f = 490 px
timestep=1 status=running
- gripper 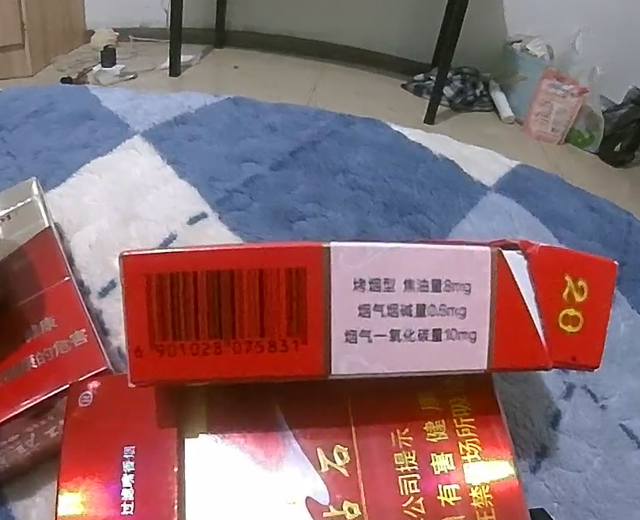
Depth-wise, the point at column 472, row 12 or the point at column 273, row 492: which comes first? The point at column 273, row 492, it seems.
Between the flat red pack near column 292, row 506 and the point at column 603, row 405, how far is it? About 101 millimetres, straight-line.
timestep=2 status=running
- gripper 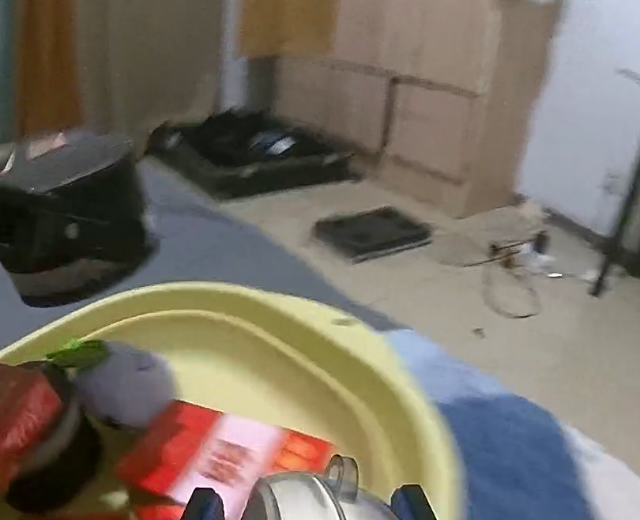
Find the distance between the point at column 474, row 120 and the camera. Roughly 1548 millimetres from the viewpoint.
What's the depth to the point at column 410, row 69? 1661 millimetres or so.
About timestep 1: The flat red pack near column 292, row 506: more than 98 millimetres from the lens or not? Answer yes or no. no
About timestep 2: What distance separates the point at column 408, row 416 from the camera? Depth: 223 millimetres.
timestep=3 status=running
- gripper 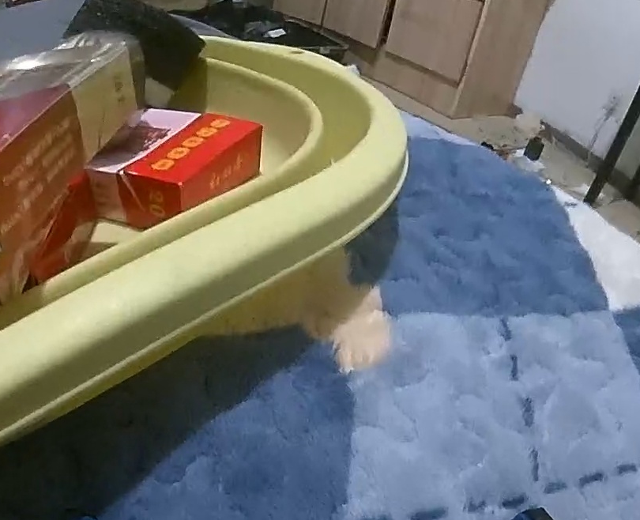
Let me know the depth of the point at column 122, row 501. That's 88 millimetres.
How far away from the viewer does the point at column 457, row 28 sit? 1483 millimetres, roughly.
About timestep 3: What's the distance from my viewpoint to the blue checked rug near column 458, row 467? I'd estimate 100 millimetres.
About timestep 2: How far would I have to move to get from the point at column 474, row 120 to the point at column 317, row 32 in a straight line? I get 886 millimetres.
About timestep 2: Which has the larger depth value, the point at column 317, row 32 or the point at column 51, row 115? The point at column 317, row 32 is more distant.
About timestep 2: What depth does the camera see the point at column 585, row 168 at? 1668 millimetres or so.
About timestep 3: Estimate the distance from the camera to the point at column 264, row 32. The point at column 264, row 32 sits about 1643 millimetres away.
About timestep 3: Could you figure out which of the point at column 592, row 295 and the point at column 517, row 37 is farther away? The more distant is the point at column 517, row 37.
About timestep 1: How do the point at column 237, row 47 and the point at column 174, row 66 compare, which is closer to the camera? Looks like the point at column 174, row 66.
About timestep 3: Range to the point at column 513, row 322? Estimated at 135 millimetres.
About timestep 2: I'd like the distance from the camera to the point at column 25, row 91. The depth is 1643 millimetres.
